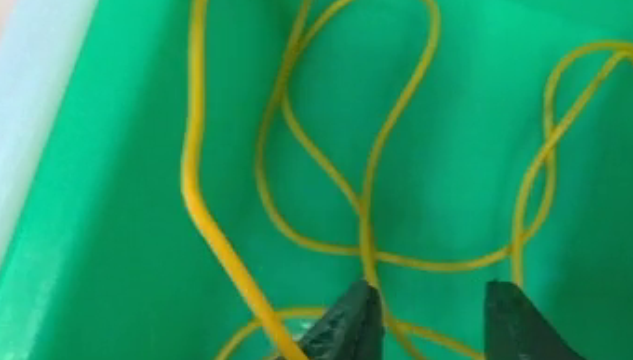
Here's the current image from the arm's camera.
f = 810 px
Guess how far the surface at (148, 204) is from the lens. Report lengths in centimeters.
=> About 13.0 cm.
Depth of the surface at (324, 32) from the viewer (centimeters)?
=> The surface at (324, 32) sits about 19.1 cm away.
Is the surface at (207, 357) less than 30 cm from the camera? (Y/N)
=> Y
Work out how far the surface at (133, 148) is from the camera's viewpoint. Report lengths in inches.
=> The surface at (133, 148) sits about 4.7 in away.
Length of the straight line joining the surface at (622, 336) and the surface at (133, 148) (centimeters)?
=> Estimated: 11.6 cm.
